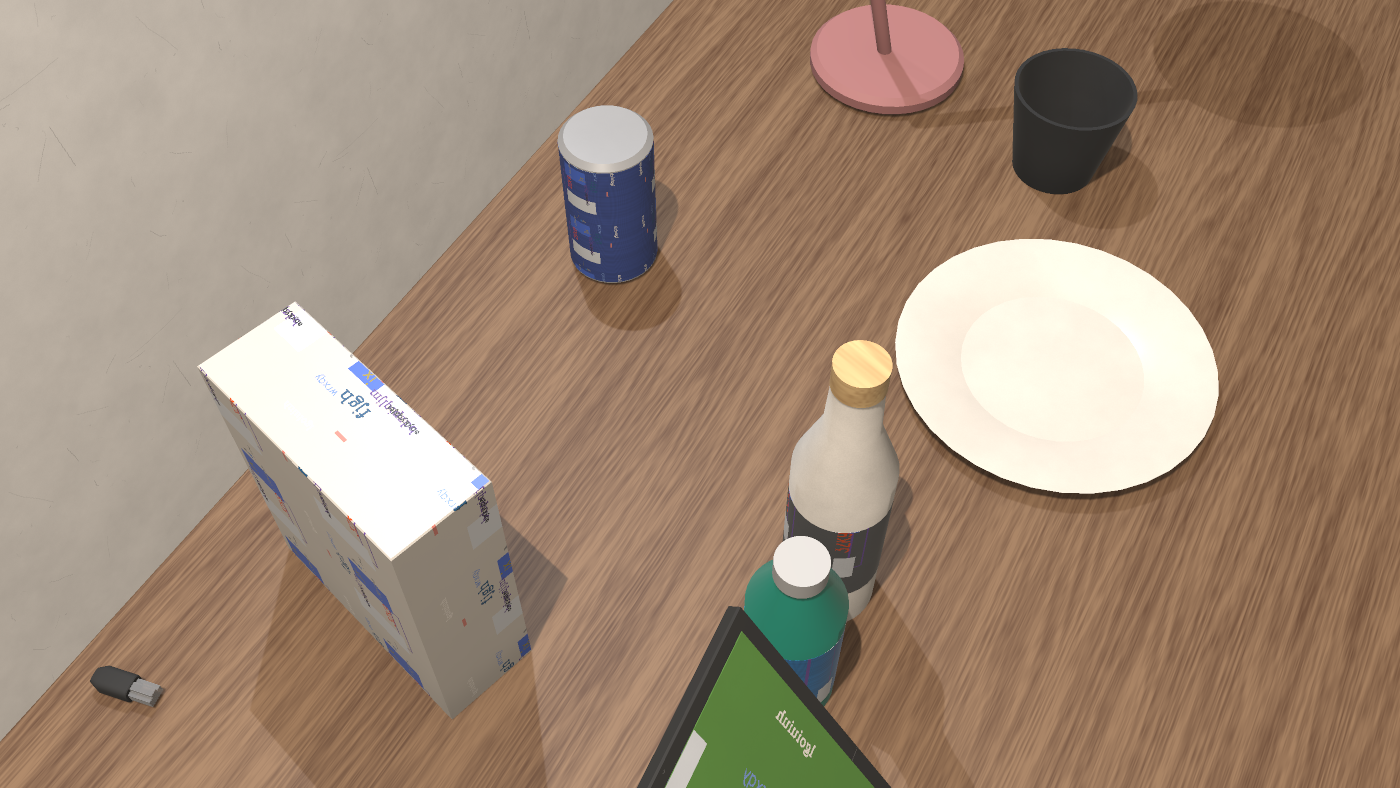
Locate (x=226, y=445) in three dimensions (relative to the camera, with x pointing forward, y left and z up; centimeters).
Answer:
(146.2, 52.1, -5.7)

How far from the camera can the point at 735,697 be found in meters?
0.652

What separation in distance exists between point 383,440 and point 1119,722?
46.2 cm

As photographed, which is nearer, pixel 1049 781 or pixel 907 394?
pixel 1049 781

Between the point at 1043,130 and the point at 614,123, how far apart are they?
0.323 meters

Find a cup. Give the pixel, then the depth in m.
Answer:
(1068, 102), 1.058 m

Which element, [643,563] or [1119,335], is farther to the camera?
[1119,335]

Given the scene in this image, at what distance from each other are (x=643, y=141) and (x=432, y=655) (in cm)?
38.0

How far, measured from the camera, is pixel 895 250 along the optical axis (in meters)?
1.015

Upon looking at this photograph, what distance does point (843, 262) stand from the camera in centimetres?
100.7

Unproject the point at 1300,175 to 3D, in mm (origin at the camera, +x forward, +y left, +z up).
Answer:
(1062, -479, 174)

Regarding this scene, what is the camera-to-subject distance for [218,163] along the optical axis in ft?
4.153

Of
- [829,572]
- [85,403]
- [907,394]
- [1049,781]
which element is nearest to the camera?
[829,572]

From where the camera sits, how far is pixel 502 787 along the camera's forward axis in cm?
77.1

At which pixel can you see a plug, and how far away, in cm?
(125, 685), 79.3 cm

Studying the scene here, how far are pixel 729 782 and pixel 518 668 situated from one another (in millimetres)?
211

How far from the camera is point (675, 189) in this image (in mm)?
1052

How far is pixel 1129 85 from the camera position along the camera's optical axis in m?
1.008

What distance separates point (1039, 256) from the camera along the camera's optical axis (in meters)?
0.994
